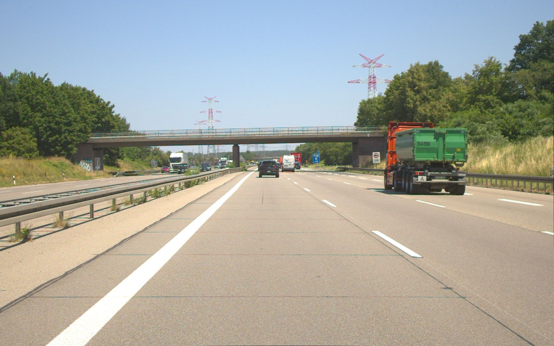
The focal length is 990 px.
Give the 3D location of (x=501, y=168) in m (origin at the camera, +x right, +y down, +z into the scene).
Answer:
(16.01, -0.07, 69.95)

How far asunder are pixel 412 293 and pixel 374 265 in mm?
3099

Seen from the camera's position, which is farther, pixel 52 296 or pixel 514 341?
pixel 52 296

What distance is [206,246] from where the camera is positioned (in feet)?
57.1

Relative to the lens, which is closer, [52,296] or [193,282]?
[52,296]

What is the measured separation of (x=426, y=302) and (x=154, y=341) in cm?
375

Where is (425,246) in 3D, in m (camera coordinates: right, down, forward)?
(2.70, 1.39, 17.81)

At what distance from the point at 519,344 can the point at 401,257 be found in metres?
7.40

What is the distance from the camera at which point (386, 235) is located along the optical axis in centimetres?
2027

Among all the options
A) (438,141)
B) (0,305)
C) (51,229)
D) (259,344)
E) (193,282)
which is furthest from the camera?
(438,141)

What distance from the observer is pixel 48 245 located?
1754 centimetres

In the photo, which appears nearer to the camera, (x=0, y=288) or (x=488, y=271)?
(x=0, y=288)

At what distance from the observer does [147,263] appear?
14.7 m

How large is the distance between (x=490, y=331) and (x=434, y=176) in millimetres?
37018

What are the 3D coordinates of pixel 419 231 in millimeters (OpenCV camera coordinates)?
(3112, 1331, 21261)

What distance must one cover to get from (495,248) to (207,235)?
18.9 ft

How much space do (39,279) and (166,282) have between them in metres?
1.64

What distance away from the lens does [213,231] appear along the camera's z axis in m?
20.9

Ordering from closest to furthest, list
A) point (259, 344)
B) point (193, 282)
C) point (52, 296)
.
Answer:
point (259, 344), point (52, 296), point (193, 282)

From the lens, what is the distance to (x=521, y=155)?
6892 centimetres

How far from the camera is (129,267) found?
1416 cm

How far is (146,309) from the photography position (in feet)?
33.0

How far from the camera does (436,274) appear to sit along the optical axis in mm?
13519
